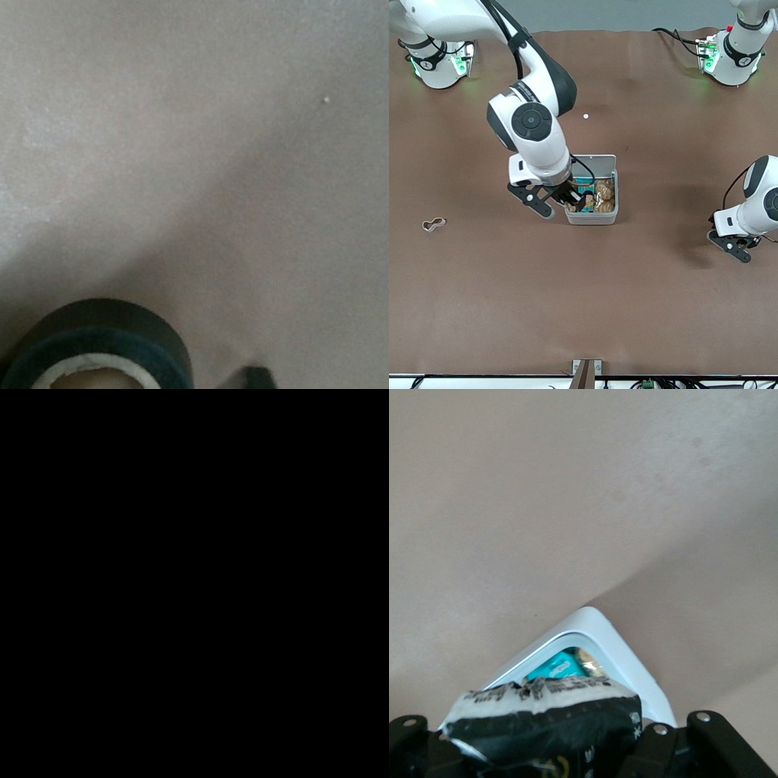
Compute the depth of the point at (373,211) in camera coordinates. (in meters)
About 0.140 m.
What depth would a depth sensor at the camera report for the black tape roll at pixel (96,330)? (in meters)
About 0.121 m.
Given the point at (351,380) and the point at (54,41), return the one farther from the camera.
The point at (351,380).
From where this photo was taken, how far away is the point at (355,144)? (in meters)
About 0.137 m.
